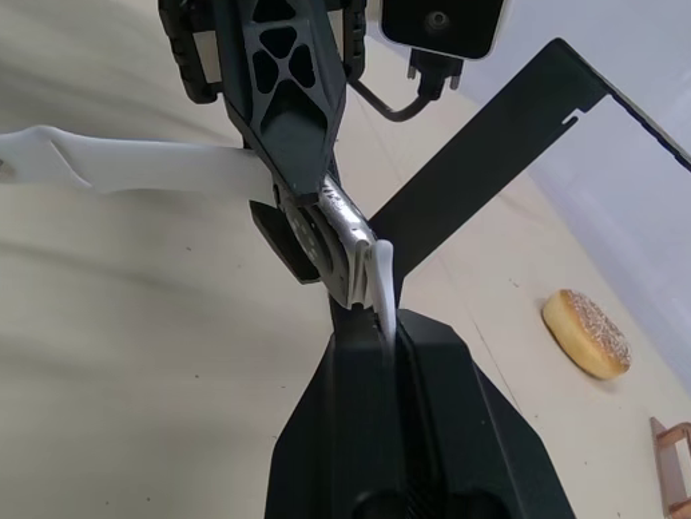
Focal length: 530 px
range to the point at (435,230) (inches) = 12.1
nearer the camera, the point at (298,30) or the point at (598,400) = point at (298,30)
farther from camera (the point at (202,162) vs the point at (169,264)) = point at (169,264)
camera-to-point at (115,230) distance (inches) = 8.9
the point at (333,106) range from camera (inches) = 4.6
